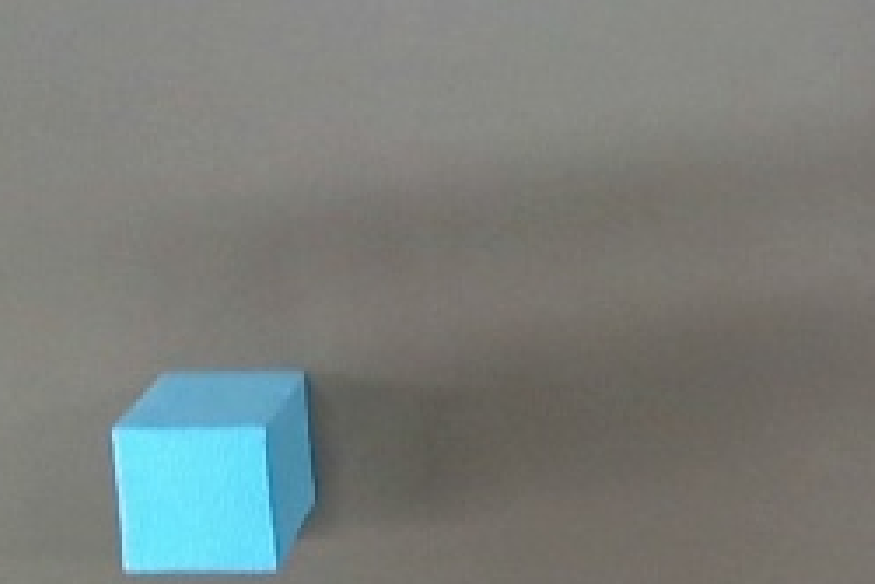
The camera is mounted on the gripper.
42 mm wide hole, the blue block pass or not
(Y/N) Answer: N
